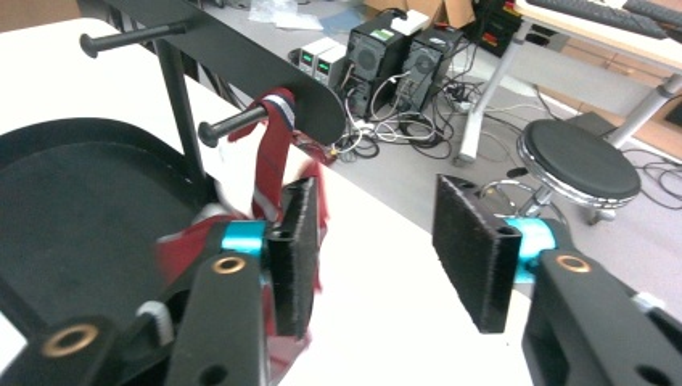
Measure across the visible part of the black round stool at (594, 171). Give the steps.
Actual span ≈ 29.9 cm
Edges: (524, 167), (637, 174)
Apparent span = sqrt((637 - 524)^2 + (174 - 167)^2) = 113 px
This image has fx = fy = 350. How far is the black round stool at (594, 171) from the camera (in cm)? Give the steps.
Depth = focal length * actual span / apparent span = 350 * 29.9 / 113 = 92.6 cm
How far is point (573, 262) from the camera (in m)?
0.07
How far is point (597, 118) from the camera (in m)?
2.01
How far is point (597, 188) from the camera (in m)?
0.85
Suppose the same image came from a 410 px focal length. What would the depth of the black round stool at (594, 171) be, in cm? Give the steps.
Depth = focal length * actual span / apparent span = 410 * 29.9 / 113 = 108.5 cm
